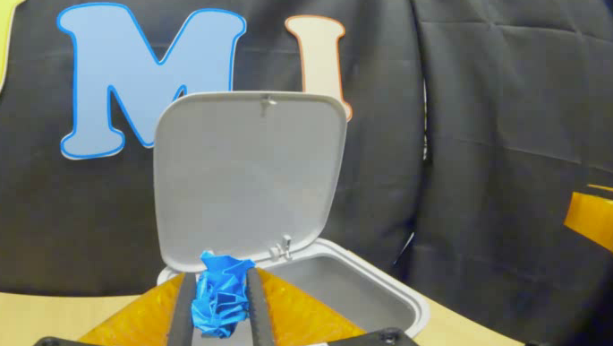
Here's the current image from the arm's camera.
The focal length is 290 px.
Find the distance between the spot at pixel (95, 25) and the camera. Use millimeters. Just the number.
371

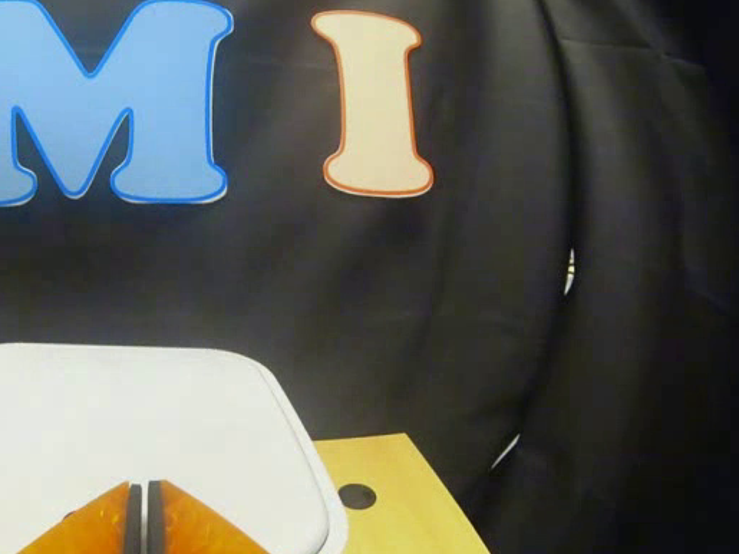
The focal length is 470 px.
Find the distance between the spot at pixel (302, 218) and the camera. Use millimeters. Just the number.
562

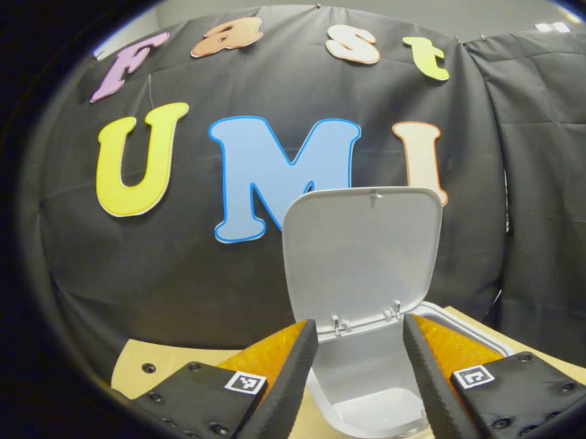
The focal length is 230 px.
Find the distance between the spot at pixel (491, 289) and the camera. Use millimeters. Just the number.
432

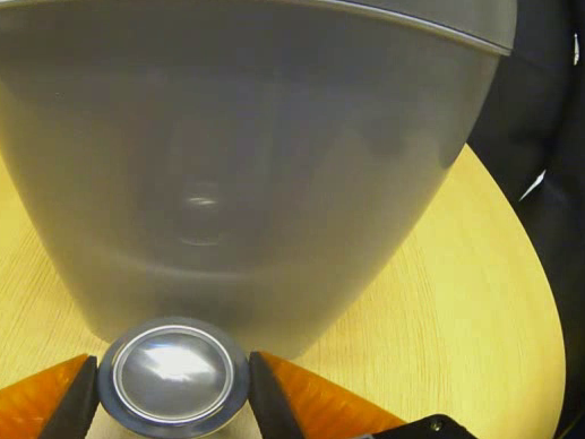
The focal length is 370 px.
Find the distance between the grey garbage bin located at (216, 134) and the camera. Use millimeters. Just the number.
92

